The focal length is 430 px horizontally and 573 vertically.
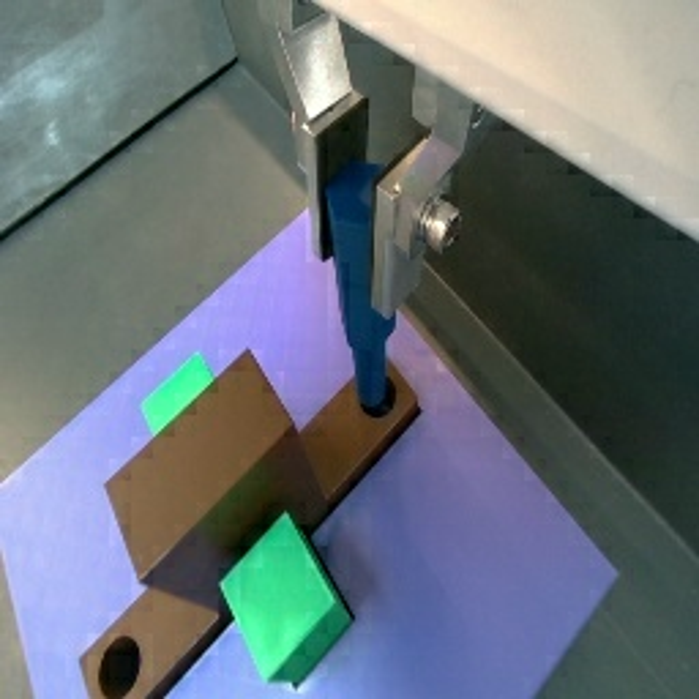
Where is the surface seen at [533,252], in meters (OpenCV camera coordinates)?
(0.113, -0.042, 0.249)

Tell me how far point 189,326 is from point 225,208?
0.449 feet

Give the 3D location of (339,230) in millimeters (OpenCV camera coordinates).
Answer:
(-1, -28, 133)

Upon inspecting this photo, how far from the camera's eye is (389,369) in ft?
0.734

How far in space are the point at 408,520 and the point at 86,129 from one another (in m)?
0.408

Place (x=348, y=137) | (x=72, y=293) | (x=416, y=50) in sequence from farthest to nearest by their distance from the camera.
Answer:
(x=72, y=293) → (x=348, y=137) → (x=416, y=50)

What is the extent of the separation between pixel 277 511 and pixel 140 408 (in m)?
0.120

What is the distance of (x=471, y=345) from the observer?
29.4 cm

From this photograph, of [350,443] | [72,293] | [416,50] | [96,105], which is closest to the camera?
[416,50]

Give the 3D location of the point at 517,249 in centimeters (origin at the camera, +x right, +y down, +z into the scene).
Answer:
(10.6, -4.5, 25.7)

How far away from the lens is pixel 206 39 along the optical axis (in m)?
0.436

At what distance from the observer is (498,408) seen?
0.275 metres

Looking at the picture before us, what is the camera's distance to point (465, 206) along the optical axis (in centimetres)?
27.7

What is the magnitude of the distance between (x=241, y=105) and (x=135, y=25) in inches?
4.61

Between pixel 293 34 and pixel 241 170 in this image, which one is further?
pixel 241 170

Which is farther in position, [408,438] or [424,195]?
[408,438]

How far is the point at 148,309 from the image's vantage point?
0.339 metres

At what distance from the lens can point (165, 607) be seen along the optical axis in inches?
7.57

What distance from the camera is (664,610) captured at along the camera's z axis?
0.222 meters

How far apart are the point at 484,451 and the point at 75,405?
288 millimetres

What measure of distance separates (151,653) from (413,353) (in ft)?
0.545

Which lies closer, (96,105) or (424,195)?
(424,195)

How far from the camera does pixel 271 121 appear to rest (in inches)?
16.04
